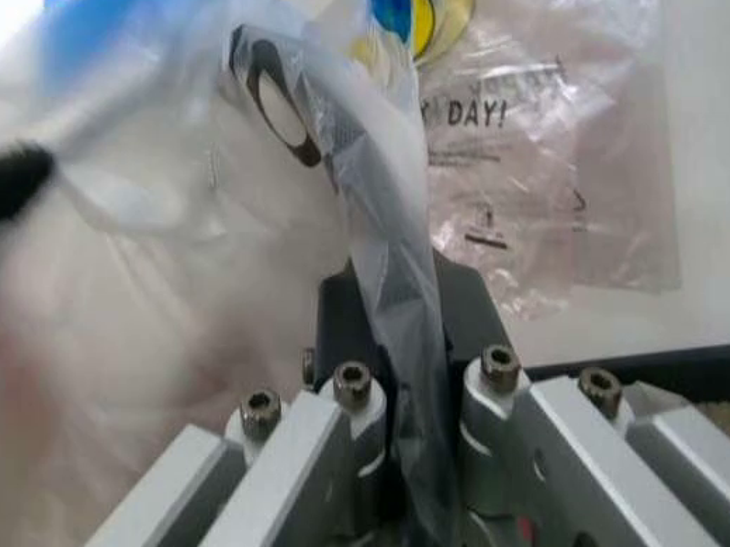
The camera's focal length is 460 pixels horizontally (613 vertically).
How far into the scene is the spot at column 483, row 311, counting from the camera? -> 10.9 centimetres, roughly.
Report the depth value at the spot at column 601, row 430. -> I'd estimate 7.3 centimetres.
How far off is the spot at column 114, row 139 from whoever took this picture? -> 15.7 centimetres.
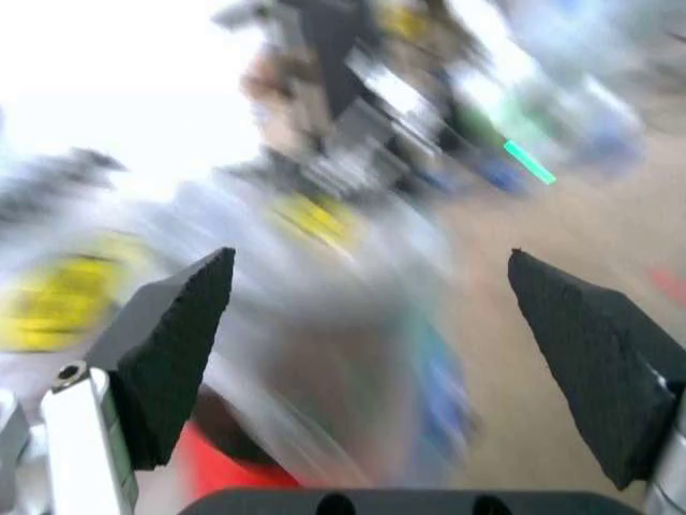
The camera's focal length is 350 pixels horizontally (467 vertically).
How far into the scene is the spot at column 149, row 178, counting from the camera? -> 42.4 centimetres, roughly.
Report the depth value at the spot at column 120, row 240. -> I'd estimate 39.9 centimetres.
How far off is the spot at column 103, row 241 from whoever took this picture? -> 38.7 centimetres.
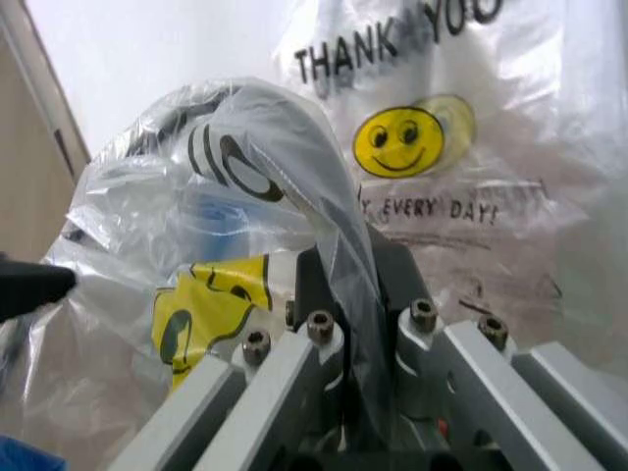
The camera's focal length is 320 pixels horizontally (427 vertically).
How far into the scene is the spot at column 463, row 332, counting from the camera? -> 7.7 centimetres, roughly.
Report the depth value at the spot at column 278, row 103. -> I'd estimate 12.1 centimetres.
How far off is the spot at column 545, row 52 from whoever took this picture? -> 23.4 centimetres.
